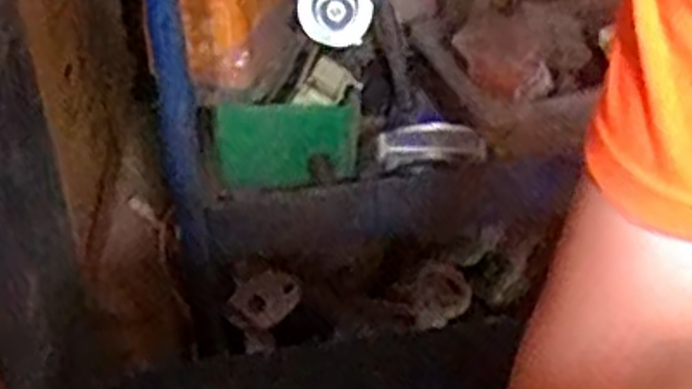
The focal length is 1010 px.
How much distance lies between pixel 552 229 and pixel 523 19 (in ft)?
0.670

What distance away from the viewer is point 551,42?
78.1 cm

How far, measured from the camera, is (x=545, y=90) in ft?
2.553

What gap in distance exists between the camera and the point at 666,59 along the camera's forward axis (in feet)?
1.014

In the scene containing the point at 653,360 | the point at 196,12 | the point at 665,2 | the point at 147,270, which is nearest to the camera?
the point at 665,2

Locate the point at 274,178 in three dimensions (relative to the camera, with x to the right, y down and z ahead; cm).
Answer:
(-5.5, -1.2, 78.3)

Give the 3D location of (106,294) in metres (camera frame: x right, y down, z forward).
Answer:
(-0.186, 0.078, 0.794)

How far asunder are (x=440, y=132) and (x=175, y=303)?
0.272 meters

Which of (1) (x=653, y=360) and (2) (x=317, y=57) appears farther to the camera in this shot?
(2) (x=317, y=57)

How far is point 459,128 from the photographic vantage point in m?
0.736

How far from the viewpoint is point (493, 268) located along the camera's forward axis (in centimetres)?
89.0

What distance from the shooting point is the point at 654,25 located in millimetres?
309

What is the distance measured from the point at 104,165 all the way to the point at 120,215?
0.079 m

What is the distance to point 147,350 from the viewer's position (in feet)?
2.701

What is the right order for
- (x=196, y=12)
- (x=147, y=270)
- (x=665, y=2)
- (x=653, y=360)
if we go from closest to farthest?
1. (x=665, y=2)
2. (x=653, y=360)
3. (x=196, y=12)
4. (x=147, y=270)

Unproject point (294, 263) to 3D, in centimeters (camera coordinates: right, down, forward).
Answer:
(-4.4, 5.9, 87.2)

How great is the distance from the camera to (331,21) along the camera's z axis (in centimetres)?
67.8

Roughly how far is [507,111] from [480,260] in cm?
18.0

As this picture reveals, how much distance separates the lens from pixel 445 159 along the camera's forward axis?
29.41 inches

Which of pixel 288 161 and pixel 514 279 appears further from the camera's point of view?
pixel 514 279

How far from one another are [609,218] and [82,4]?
0.516m

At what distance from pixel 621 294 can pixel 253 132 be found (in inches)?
18.13
